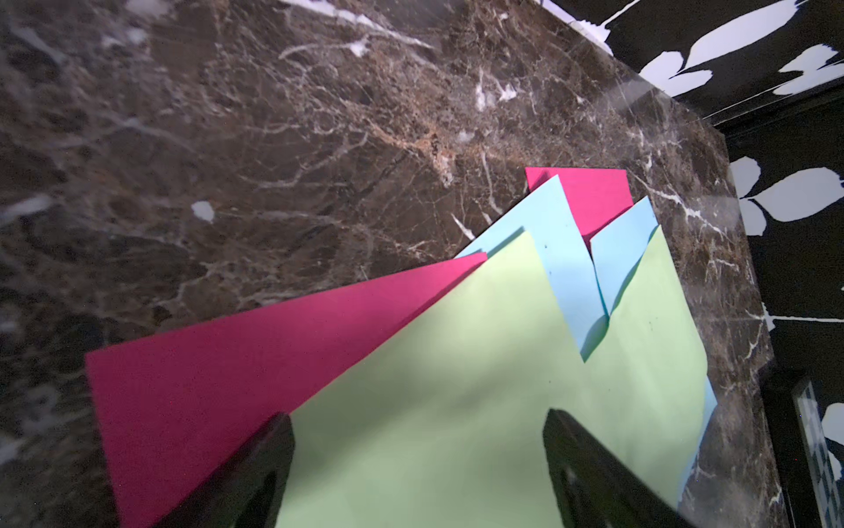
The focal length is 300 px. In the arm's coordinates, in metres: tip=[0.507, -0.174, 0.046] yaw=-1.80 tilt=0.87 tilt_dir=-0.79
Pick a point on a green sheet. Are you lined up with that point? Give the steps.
Green sheet: at (420, 449)
Spot straight below the gripper: (381, 408)
Offset right in the image ≈ 0.017 m
Offset up in the image ≈ -0.017 m
Image right, in the arm's axes = (cos(yaw), sin(yaw)) = (cos(-1.80), sin(-1.80)) = (-0.227, -0.974)
Image up, in the arm's axes = (-sin(yaw), cos(yaw)) = (0.974, -0.227)
Move = offset right · image right + offset up · image up = 0.017 · (-0.227, -0.974) + (-0.017) · (0.974, -0.227) = (-0.020, -0.013) m
Goal = tip + move = (0.507, -0.174) + (-0.020, -0.013) = (0.487, -0.187) m
Distance to move = √((-0.020)² + (-0.013)²) = 0.024 m
Lined up (within 0.02 m)? 0.024 ≥ 0.02, so no
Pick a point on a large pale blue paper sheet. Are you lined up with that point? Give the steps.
Large pale blue paper sheet: at (540, 215)
Spot straight below the gripper: (381, 408)
Offset right in the image ≈ 0.108 m
Offset up in the image ≈ 0.095 m
Image right, in the arm's axes = (cos(yaw), sin(yaw)) = (cos(-1.80), sin(-1.80)) = (-0.227, -0.974)
Image up, in the arm's axes = (-sin(yaw), cos(yaw)) = (0.974, -0.227)
Move = offset right · image right + offset up · image up = 0.108 · (-0.227, -0.974) + 0.095 · (0.974, -0.227) = (0.068, -0.127) m
Goal = tip + move = (0.507, -0.174) + (0.068, -0.127) = (0.575, -0.301) m
Distance to move = √(0.068² + (-0.127)²) = 0.144 m
Lined up (within 0.02 m)? 0.144 ≥ 0.02, so no
